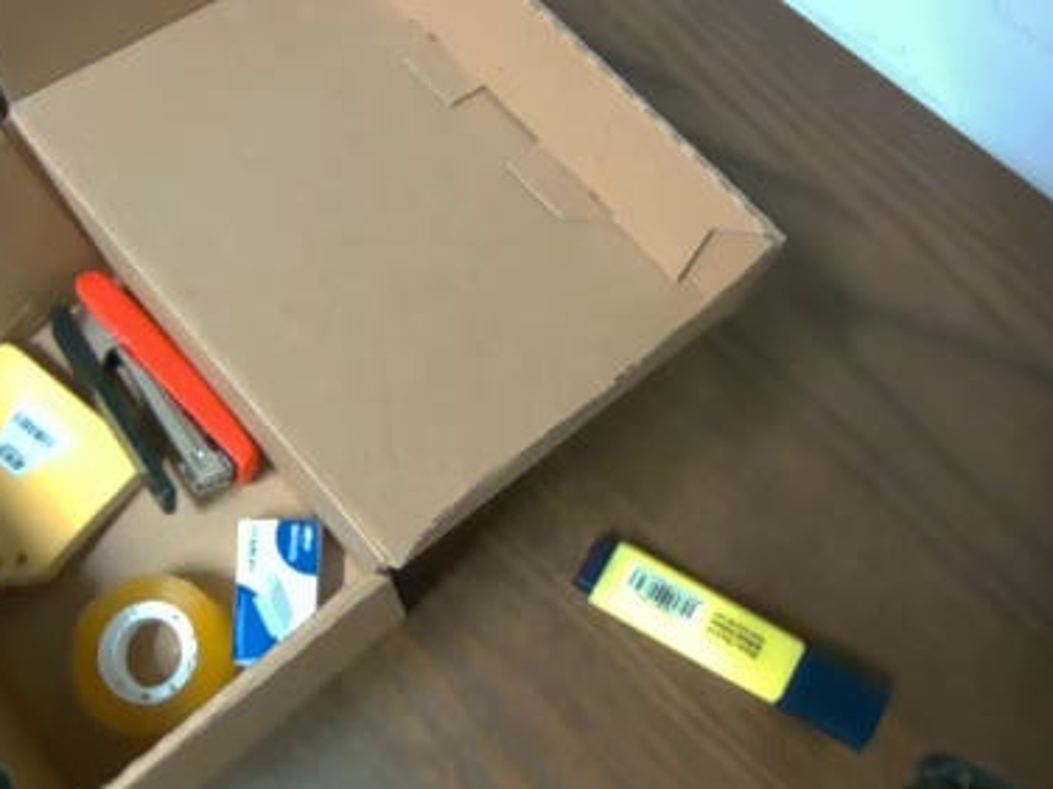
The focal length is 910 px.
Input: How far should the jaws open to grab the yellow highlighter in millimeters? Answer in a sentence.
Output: A grasp on the yellow highlighter requires a jaw opening of about 25 mm.
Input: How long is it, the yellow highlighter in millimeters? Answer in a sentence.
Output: A ruler laid along the yellow highlighter would read about 114 mm.
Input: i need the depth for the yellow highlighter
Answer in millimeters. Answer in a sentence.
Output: The camera sees the yellow highlighter at a depth of 328 mm.
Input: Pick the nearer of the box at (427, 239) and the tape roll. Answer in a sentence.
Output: In this photo, of the box at (427, 239) and the tape roll, the one closer to the camera is the box.
